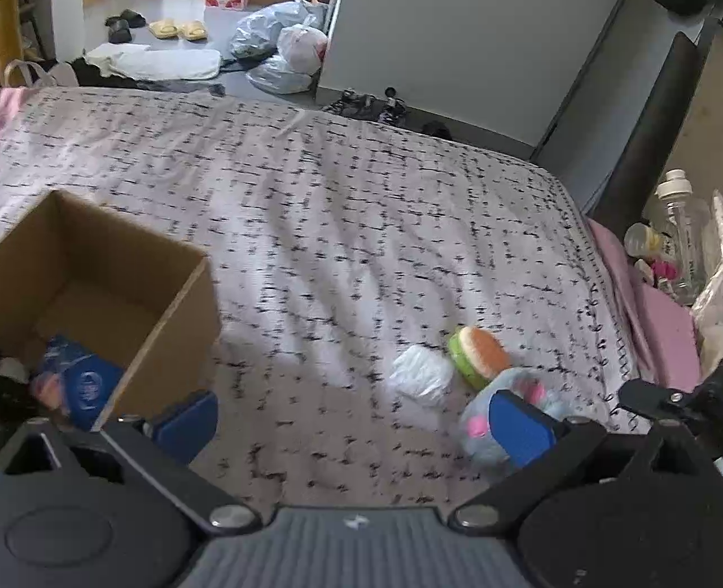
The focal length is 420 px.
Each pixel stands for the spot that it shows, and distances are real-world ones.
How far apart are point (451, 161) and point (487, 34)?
998mm

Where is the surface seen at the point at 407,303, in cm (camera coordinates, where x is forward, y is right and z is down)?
(37.8, 4.1, 0.8)

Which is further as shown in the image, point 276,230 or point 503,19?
point 503,19

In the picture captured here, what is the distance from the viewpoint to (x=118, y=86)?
3.684 feet

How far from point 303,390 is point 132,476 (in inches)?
9.03

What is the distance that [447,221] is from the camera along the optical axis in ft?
1.489

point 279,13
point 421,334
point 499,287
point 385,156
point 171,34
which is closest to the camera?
point 421,334

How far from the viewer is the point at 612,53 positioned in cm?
105.2

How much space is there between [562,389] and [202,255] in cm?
32.6

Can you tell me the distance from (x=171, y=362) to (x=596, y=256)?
0.496 m

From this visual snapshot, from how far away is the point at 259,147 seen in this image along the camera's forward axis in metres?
0.469

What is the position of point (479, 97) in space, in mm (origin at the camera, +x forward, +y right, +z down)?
(1364, 429, -710)

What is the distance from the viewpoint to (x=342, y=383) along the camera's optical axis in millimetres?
309

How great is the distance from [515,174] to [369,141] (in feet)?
0.692

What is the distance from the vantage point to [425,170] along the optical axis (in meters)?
0.497

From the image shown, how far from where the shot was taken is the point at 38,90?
17.54 inches

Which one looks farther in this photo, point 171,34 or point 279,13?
point 171,34

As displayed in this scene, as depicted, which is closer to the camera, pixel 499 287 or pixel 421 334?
pixel 421 334

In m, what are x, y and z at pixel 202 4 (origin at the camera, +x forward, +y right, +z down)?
(1.862, -0.903, -1.655)

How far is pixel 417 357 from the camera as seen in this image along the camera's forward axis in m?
0.315

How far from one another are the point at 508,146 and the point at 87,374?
5.160ft

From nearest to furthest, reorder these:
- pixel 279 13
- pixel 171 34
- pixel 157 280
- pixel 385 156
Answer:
1. pixel 157 280
2. pixel 385 156
3. pixel 279 13
4. pixel 171 34

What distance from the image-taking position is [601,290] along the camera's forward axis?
1.420 ft
